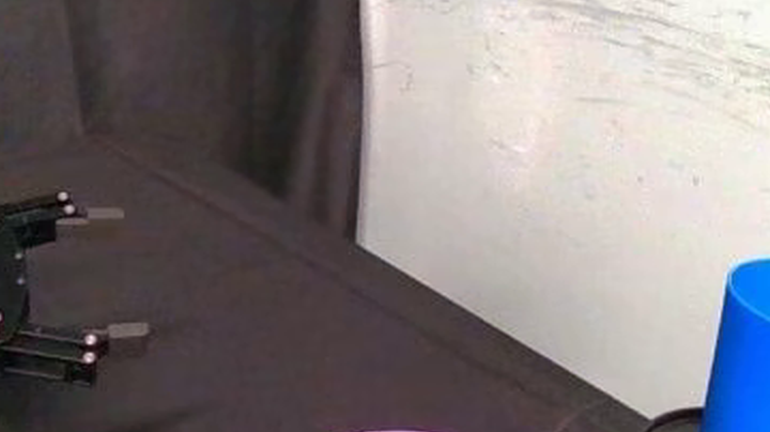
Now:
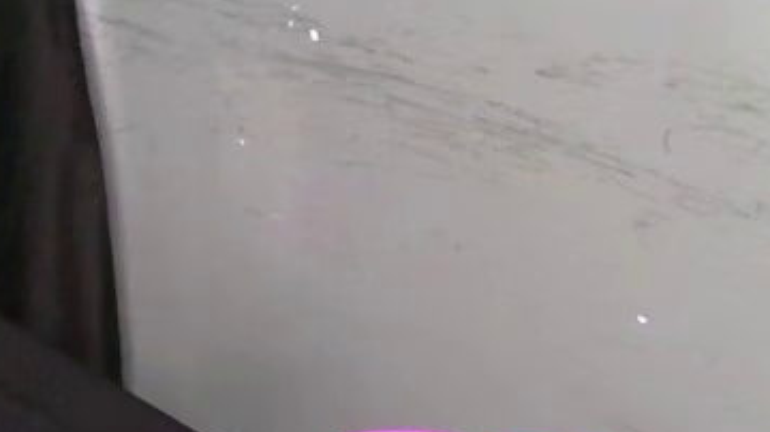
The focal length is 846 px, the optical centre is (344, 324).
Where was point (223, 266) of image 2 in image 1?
[462, 193]
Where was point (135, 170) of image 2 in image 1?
[390, 103]
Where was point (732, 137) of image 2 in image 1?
out of view
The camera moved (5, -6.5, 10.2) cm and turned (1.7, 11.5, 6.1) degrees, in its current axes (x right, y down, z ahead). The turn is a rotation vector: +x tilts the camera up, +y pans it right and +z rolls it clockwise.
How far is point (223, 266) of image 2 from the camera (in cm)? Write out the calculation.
Match in image 1: (462, 193)
Lens distortion: small
Without the rotation = (462, 193) rotated by (-1.7, -11.5, -6.1) degrees = (278, 217)
Disparity in x = 278 - 223 = 55 px
Pixels from centre = 278 - 344 = -66 px
Depth = (focal length · move right - pixels from centre · move ahead) / disparity = (846 · 5 - (-66) · 10.2) / 55 = (4230 - (-673.2)) / 55 = 4903.2 / 55 = 89.1 cm
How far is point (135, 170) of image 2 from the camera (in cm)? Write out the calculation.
Match in image 1: (390, 103)
Lens distortion: small
Without the rotation = (390, 103) rotated by (-1.7, -11.5, -6.1) degrees = (197, 133)
Disparity in x = 197 - 135 = 62 px
Pixels from centre = 197 - 344 = -147 px
Depth = (focal length · move right - pixels from centre · move ahead) / disparity = (846 · 5 - (-147) · 10.2) / 62 = (4230 - (-1499.4)) / 62 = 5729.4 / 62 = 92.4 cm
